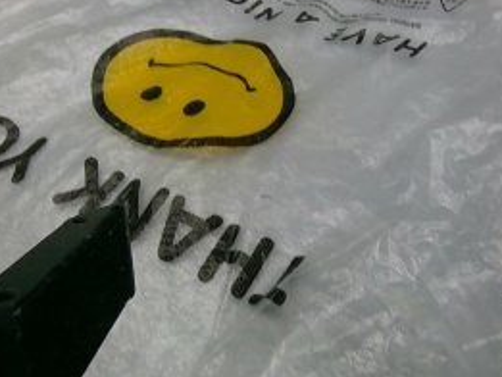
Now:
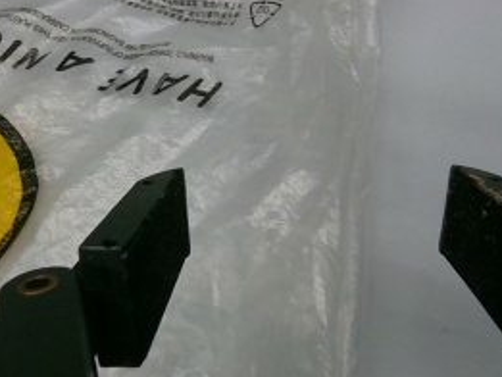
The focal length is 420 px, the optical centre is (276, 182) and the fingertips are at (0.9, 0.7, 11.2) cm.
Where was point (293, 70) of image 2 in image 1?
[484, 40]
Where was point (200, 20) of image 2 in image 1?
[395, 4]
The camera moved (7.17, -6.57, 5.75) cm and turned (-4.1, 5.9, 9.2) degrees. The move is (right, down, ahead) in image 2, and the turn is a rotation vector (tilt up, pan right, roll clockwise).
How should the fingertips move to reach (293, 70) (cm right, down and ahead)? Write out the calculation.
In image 1: (484, 40)
Lens distortion: small
With the camera's turn undone = (484, 40) rotated by (4.1, -5.9, -9.2) degrees = (411, -16)
Parallax in x = 411 - 293 = 118 px
Pixels from centre = 411 - 276 = 135 px
Depth = (focal length · move right - pixels from centre · move ahead) / parallax = (420 · 7.17 - 135 · 5.75) / 118 = (3011.4 - 776.25) / 118 = 2235.15 / 118 = 18.9 cm
Right of the camera = (x - centre x) · depth / focal length = (293 - 276) · 18.9 / 420 = 0.8 cm
Down from the camera = (y - centre y) · depth / focal length = (70 - 182) · 18.9 / 420 = -5.0 cm
From the fingertips = (right, down, depth) - fingertips = (0.8, -5.0, 18.9) - (0.9, 0.7, 11.2) = (-0.1, -5.7, 7.7) cm
Is that point where the fingertips would close? no
